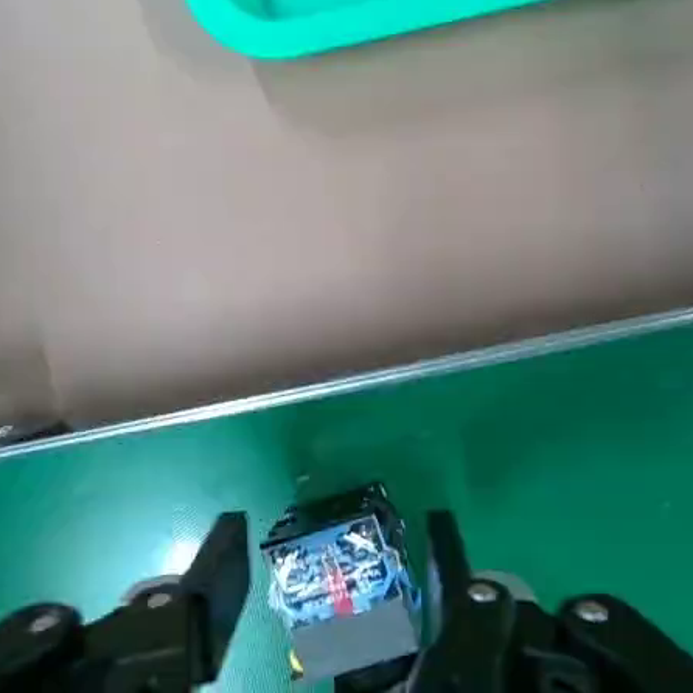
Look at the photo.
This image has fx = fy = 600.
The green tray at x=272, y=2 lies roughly 20.9 cm from the fingertips.
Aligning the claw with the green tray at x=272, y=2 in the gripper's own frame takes 3.3 cm left and 17.5 cm up.
